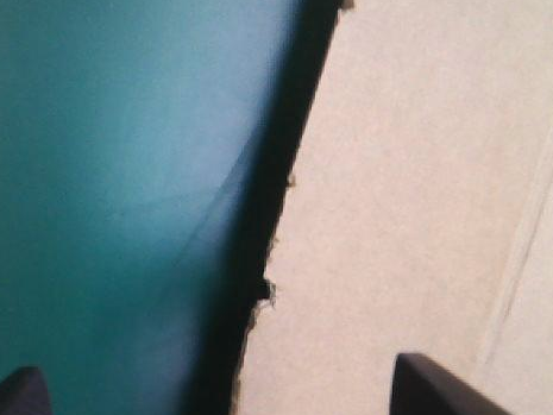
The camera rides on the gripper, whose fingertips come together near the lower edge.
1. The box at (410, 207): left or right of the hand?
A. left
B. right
B. right
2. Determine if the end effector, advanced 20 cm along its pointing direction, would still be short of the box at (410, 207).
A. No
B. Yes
A. No
